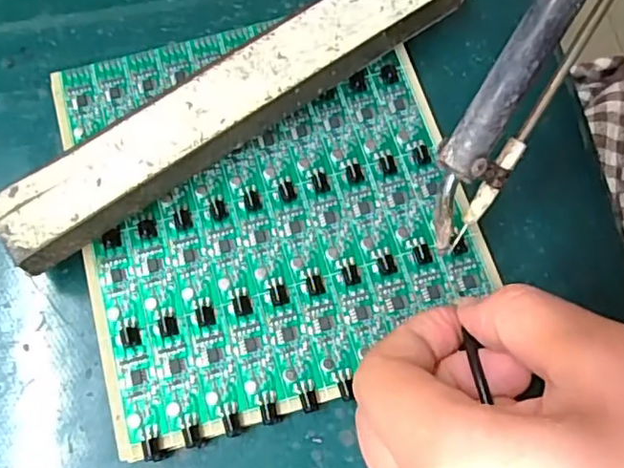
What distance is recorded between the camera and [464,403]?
0.146 metres

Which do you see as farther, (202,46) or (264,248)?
(202,46)

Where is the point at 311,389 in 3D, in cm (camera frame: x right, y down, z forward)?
(0.0, 5.3, 20.2)

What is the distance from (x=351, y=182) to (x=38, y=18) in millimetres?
156

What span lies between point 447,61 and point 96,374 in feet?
0.613

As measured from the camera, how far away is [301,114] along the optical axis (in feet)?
0.775

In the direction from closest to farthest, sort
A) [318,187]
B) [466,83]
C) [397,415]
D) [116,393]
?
[397,415] → [116,393] → [318,187] → [466,83]

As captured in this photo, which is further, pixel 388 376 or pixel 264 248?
pixel 264 248

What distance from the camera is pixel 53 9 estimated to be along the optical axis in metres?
0.257

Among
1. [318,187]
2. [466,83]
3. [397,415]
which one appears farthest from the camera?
[466,83]

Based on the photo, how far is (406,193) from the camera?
0.744ft

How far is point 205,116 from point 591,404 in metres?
0.148

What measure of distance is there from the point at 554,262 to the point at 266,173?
11.3 centimetres

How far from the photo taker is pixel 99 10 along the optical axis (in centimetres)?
25.8

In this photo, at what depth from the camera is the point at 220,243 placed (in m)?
0.219

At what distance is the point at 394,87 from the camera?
0.241 m

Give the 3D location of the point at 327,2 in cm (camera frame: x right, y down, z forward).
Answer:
(0.6, -8.8, 22.8)

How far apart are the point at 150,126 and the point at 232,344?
3.23 inches

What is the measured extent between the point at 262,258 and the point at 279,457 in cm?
6.9

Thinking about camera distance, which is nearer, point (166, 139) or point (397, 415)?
point (397, 415)

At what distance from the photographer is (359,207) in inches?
8.85

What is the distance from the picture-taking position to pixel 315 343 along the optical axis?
0.208m

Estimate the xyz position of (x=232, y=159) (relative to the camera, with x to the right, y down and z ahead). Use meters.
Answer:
(-0.031, -0.029, 0.230)
